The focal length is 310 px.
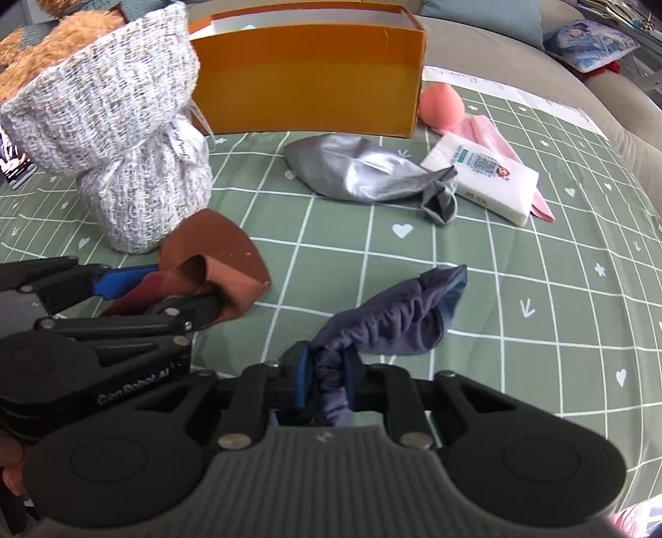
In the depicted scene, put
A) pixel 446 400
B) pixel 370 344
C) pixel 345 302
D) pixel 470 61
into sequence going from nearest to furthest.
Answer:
pixel 446 400 → pixel 370 344 → pixel 345 302 → pixel 470 61

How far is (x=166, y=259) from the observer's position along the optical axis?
186mm

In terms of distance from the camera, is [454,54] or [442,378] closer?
[442,378]

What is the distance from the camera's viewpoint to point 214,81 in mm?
237

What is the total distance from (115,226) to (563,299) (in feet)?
1.08

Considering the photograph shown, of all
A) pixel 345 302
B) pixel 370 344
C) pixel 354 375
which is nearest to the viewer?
pixel 354 375

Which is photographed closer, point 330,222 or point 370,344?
point 370,344

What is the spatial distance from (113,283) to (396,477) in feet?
0.56

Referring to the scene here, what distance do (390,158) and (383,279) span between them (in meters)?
0.10

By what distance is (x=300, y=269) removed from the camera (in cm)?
19.8

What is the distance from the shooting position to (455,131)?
27.9 cm

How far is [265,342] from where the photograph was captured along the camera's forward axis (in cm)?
17.2

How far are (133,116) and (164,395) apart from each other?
141 millimetres

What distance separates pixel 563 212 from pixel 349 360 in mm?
253

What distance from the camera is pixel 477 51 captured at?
0.47 meters

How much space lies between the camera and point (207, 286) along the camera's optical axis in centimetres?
16.6

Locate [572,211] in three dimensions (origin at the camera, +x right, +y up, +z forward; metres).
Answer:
(0.236, 0.065, 0.224)

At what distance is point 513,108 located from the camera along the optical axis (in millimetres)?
336

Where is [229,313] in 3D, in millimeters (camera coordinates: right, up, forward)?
(-56, -20, 173)

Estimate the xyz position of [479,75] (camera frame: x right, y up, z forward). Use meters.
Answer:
(0.284, 0.381, 0.433)

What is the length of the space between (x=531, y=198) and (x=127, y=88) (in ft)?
0.94

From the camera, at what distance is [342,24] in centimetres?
18.5

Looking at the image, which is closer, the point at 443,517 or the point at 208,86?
the point at 443,517
